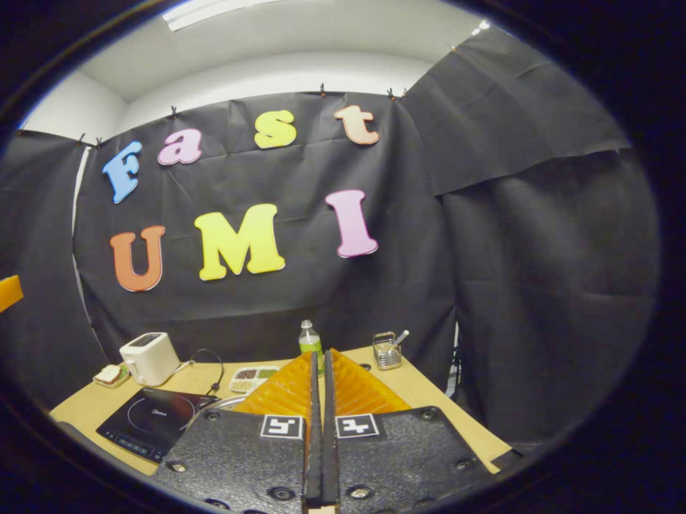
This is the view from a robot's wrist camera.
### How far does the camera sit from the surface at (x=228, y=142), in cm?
approx. 82.8 cm

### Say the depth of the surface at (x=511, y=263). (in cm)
approx. 63.9 cm

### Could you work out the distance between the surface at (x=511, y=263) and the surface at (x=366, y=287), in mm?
approx. 593 mm

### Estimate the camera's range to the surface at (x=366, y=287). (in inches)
approx. 37.7 in

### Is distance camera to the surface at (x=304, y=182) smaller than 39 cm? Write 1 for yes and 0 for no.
0

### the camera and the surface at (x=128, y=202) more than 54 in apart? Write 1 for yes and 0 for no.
0

